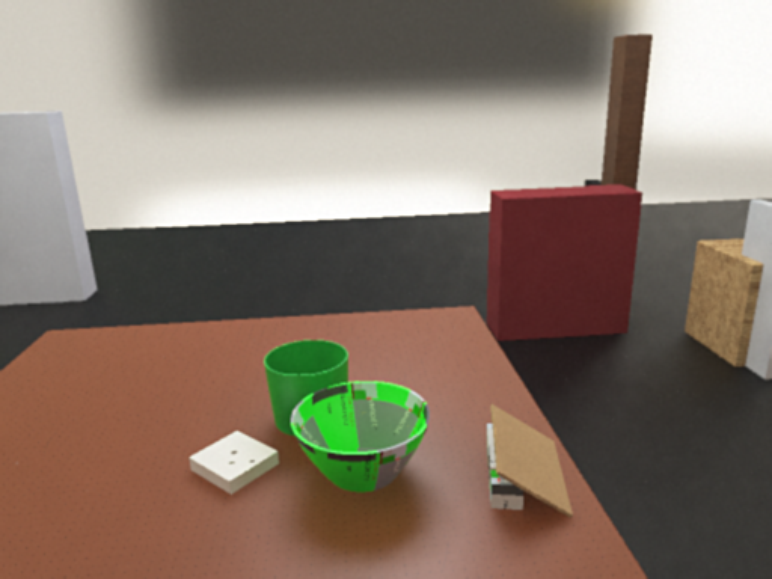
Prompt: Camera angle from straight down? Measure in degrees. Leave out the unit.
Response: 71

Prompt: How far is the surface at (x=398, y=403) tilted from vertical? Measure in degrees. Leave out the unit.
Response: 22

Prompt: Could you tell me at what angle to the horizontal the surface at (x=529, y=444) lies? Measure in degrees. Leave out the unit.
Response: 33

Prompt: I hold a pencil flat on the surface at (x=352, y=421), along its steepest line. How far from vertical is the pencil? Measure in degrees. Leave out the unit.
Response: 29

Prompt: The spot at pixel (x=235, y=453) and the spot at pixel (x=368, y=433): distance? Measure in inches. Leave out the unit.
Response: 6.2

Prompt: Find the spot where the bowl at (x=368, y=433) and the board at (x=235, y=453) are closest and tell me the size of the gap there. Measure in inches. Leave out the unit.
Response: 1.7

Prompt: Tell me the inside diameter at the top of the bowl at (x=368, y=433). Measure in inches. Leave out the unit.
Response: 5.8

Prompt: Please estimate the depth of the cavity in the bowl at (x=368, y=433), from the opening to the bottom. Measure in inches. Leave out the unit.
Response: 2.8

